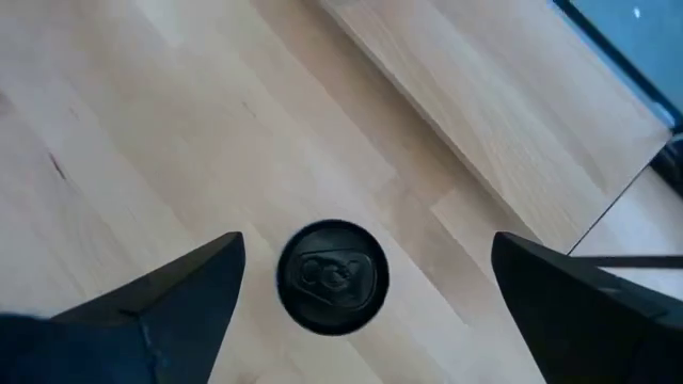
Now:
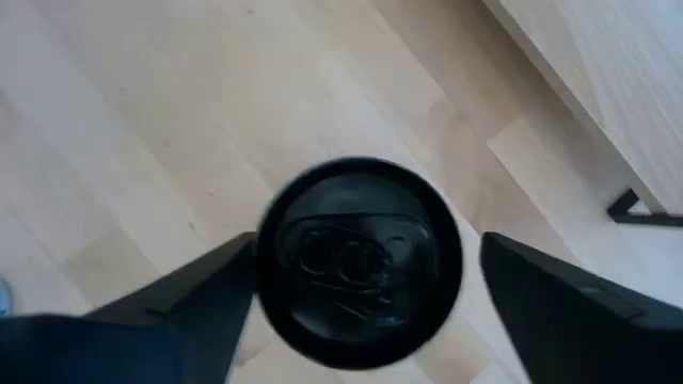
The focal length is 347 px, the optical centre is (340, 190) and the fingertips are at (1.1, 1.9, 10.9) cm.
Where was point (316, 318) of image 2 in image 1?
[310, 311]
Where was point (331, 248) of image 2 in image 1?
[318, 268]
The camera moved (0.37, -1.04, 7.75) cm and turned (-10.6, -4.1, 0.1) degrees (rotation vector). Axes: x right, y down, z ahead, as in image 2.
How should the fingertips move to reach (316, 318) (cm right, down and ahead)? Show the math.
In image 1: (310, 311)
Lens distortion: small
Without the rotation = (310, 311) rotated by (10.6, 4.1, -0.1) degrees = (336, 242)
Disparity in y = 242 - 318 = -76 px
Pixels from centre = 242 - 190 = 52 px
Depth = (focal length × move down - pixels from centre × move ahead) / disparity = (347 × (-1.04) - 52 × 7.75) / (-76) = (-360.88 - 403) / (-76) = -763.88 / (-76) = 10.1 cm
Right of the camera = (x - centre x) × depth / focal length = (316 - 340) × 10.1 / 347 = -0.7 cm
Down from the camera = (y - centre y) × depth / focal length = (318 - 190) × 10.1 / 347 = 3.7 cm
Offset = (right, down, depth) - fingertips = (-0.7, 3.7, 10.1) - (1.1, 1.9, 10.9) = (-1.8, 1.8, -0.8) cm
Would the fingertips close on that exact spot? maybe
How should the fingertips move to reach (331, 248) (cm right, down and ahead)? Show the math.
In image 1: (318, 268)
Lens distortion: small
Without the rotation = (318, 268) rotated by (10.6, 4.1, -0.1) degrees = (343, 202)
Disparity in y = 202 - 248 = -46 px
Pixels from centre = 202 - 190 = 12 px
Depth = (focal length × move down - pixels from centre × move ahead) / disparity = (347 × (-1.04) - 12 × 7.75) / (-46) = (-360.88 - 93) / (-46) = -453.88 / (-46) = 9.9 cm
Right of the camera = (x - centre x) × depth / focal length = (331 - 340) × 9.9 / 347 = -0.3 cm
Down from the camera = (y - centre y) × depth / focal length = (248 - 190) × 9.9 / 347 = 1.7 cm
Offset = (right, down, depth) - fingertips = (-0.3, 1.7, 9.9) - (1.1, 1.9, 10.9) = (-1.4, -0.2, -1.0) cm
Would the fingertips close on that exact spot? yes
